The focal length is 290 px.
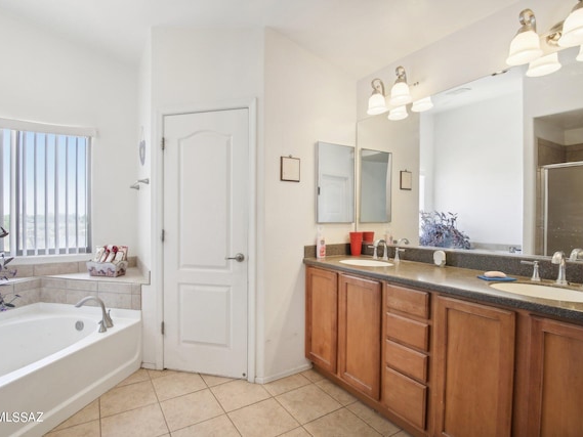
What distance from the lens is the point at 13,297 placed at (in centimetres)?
228

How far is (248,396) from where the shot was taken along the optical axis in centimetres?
199

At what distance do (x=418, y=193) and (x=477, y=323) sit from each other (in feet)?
4.04

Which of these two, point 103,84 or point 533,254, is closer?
point 533,254

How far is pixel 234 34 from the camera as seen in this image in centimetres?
216

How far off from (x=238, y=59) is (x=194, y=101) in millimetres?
457

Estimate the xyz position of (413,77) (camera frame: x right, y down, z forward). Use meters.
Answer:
(0.96, -1.12, 2.32)

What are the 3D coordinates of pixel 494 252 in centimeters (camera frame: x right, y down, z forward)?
(125, 21, 184)

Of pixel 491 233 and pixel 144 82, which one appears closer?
pixel 491 233

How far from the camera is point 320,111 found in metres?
2.46

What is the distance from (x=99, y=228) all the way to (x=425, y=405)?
10.00ft

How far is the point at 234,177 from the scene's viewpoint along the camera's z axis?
2.19m

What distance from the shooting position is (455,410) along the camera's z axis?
4.57 ft

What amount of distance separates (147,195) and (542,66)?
2809 millimetres

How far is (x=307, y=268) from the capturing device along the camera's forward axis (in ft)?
7.75

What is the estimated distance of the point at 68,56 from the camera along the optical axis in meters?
2.63

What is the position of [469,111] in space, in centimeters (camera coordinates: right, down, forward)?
(120, -73, 200)

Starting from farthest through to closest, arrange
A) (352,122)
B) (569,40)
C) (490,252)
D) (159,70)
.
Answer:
1. (352,122)
2. (159,70)
3. (490,252)
4. (569,40)

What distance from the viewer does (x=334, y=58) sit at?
246 centimetres

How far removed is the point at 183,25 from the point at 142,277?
6.78 ft

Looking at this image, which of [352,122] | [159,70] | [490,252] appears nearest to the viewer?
[490,252]

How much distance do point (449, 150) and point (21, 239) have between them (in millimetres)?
3610

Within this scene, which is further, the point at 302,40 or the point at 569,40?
the point at 302,40
